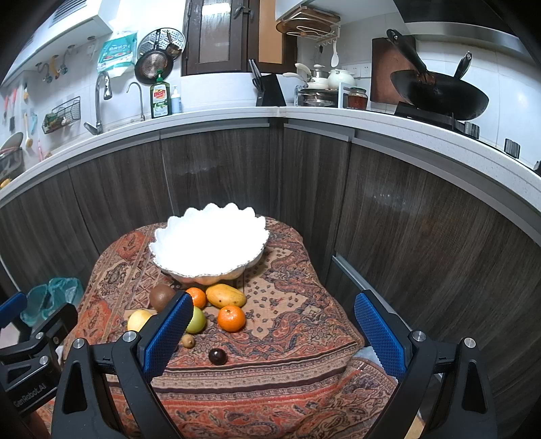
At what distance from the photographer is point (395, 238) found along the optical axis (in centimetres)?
37.2

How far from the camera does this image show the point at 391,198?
0.361 m

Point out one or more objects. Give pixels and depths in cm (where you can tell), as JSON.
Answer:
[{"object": "white scalloped bowl", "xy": [162, 260]}, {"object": "wok", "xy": [440, 95]}, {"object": "patterned cloth", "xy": [287, 324], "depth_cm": 34.0}, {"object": "mango", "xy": [226, 295], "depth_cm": 35.9}]

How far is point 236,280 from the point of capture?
43.3cm

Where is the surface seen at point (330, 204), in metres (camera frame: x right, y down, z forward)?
(0.155, -0.078, 0.555)

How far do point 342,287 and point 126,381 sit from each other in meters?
0.609

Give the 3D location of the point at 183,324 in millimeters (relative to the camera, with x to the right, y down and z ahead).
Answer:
(-47, 48, 94)

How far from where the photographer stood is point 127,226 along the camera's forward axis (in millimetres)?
673

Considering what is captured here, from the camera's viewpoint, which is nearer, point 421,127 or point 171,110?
point 421,127

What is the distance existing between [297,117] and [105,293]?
71.9 centimetres

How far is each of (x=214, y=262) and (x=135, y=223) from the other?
1.516 feet

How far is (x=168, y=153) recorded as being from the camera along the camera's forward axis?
61.1 centimetres

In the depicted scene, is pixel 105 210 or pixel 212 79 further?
pixel 212 79

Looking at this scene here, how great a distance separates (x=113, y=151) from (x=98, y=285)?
44.8 cm

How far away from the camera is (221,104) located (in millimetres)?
1027

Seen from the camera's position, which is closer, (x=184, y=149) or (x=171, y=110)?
(x=184, y=149)

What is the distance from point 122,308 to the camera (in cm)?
33.4

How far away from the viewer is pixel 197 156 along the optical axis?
0.664m
